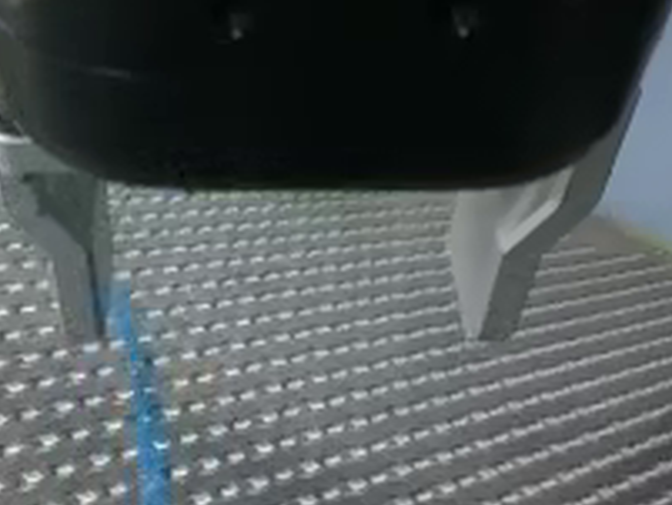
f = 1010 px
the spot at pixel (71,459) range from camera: 36.1 cm.
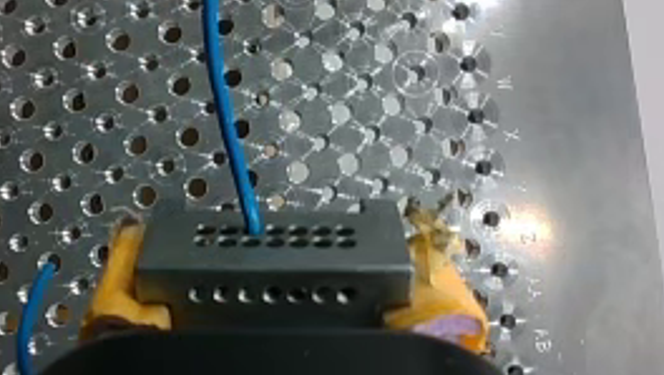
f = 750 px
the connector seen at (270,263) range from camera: 11.6 cm.
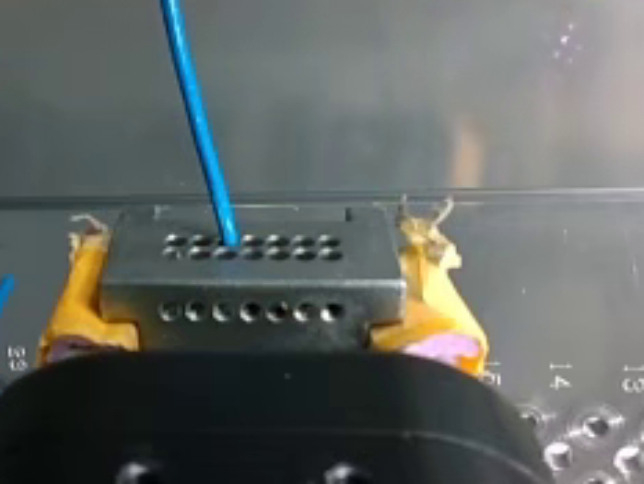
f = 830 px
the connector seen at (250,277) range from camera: 11.8 cm.
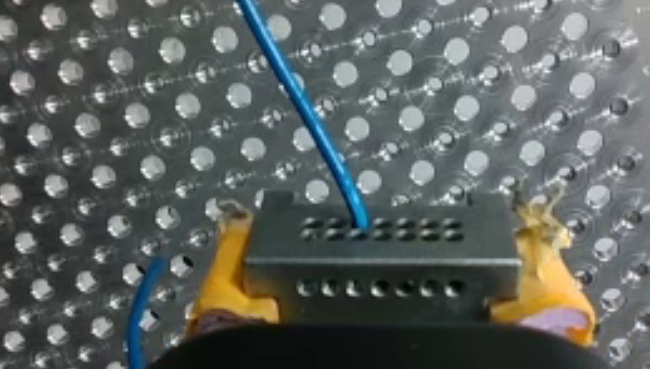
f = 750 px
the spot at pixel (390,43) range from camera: 26.5 cm.
